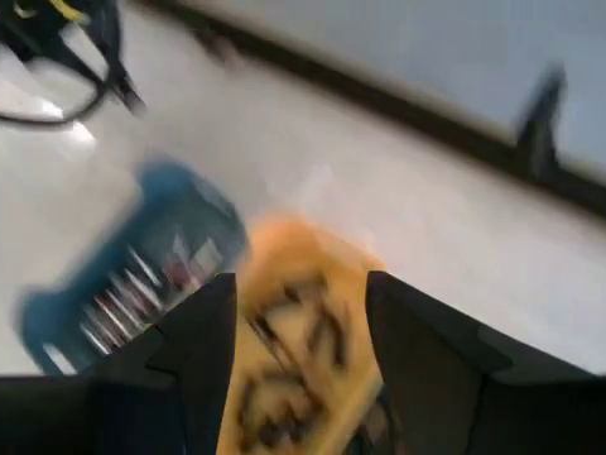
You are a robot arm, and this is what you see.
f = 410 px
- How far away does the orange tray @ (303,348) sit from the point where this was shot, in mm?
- 273 mm
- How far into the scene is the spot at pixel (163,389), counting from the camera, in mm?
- 53 mm
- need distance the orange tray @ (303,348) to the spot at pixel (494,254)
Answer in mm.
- 140 mm
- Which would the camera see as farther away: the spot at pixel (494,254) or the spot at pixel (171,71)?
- The spot at pixel (171,71)
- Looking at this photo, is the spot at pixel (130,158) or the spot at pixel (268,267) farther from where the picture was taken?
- The spot at pixel (130,158)
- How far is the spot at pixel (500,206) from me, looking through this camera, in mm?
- 293 mm
